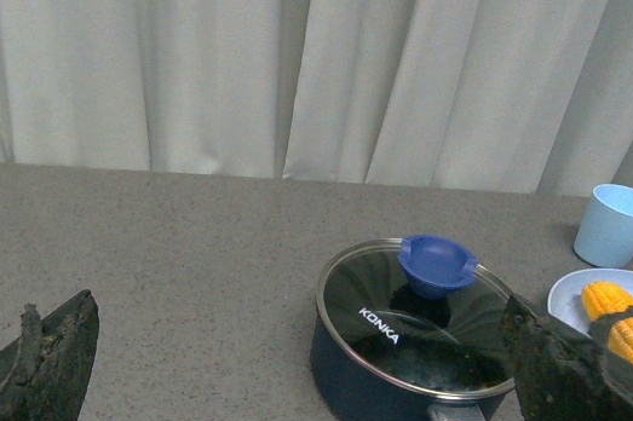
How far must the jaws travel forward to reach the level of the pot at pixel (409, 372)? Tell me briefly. About 15.7 cm along the axis.
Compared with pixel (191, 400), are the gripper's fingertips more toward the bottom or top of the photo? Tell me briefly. The gripper's fingertips are closer to the top edge than pixel (191, 400).
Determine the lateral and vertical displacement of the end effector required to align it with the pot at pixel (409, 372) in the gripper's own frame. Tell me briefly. You'd move 10.0 cm to the right and 19.0 cm down.
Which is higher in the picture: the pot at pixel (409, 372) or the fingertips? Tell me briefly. The fingertips are higher in the picture.
